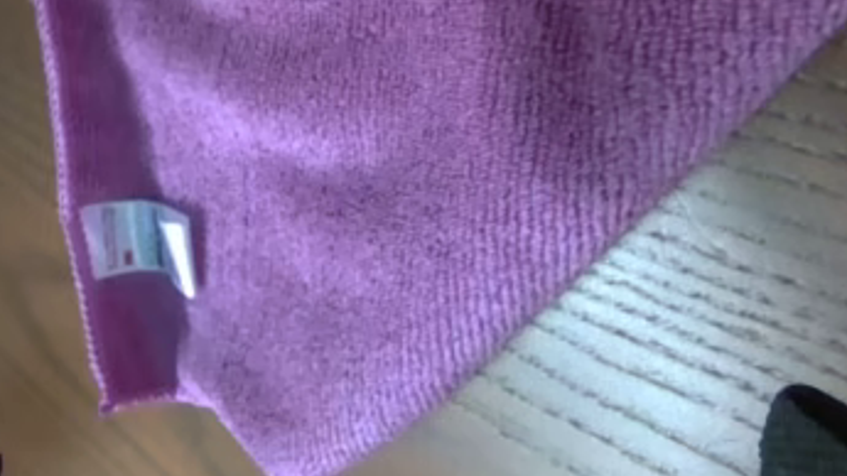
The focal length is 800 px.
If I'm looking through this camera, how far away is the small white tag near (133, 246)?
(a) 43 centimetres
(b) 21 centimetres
b
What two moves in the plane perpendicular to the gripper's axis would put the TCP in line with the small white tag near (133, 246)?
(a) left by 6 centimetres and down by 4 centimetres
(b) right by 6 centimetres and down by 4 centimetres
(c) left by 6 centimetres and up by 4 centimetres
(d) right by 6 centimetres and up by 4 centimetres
a
